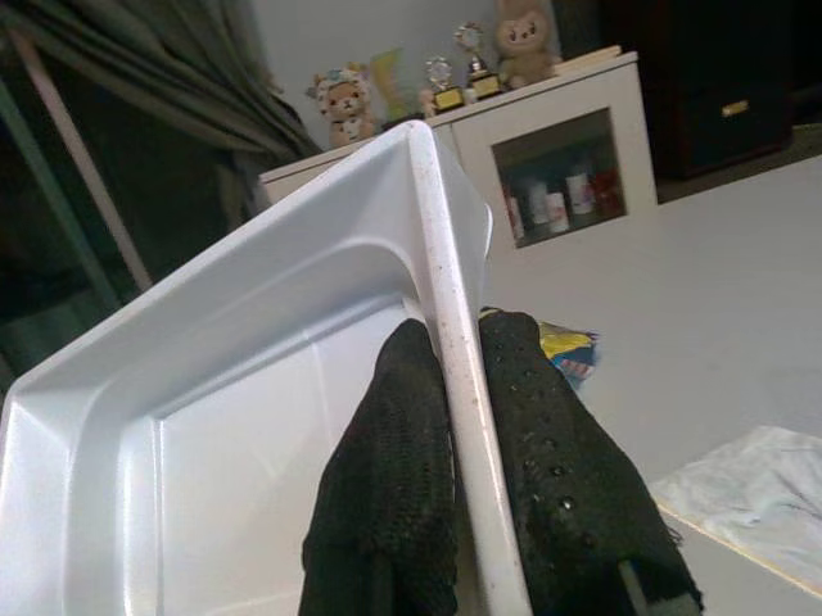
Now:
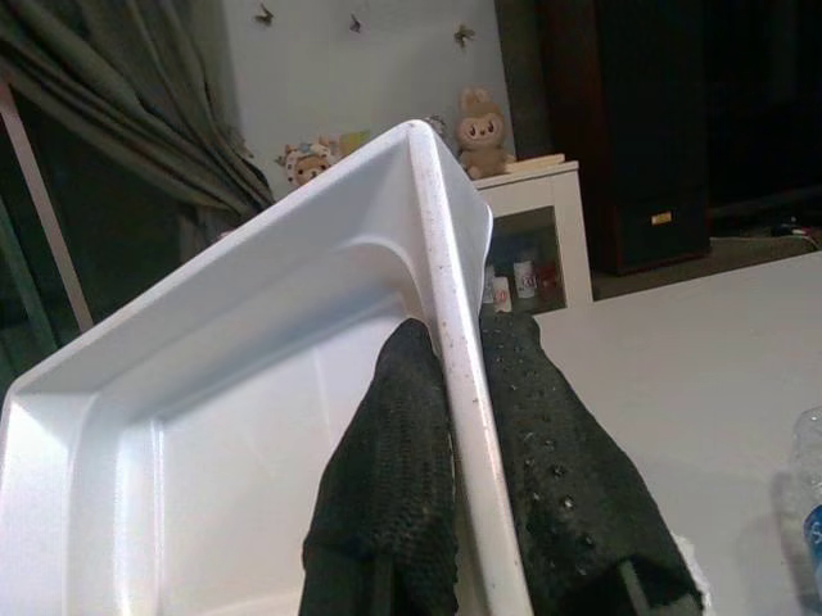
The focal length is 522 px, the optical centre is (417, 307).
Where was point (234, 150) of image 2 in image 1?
[263, 87]
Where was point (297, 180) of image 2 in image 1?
[331, 112]
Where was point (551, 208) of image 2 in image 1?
[607, 110]
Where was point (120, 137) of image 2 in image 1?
[147, 88]
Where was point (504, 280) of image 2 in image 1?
[558, 196]
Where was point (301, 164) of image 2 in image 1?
[332, 94]
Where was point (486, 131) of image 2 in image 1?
[527, 33]
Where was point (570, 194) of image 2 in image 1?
[629, 90]
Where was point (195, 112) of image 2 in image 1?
[218, 50]
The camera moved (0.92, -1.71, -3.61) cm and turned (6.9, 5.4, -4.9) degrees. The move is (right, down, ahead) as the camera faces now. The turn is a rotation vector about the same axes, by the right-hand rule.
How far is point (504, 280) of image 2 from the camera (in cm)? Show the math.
In image 1: (558, 196)
Lens distortion: small
Corrected for the turn = (558, 196) rotated by (-6.9, -5.4, 4.9) degrees = (510, 272)
Parallax in y = 272 - 280 = -8 px, too small to triangulate
Estimated depth ≈ 112.5 cm
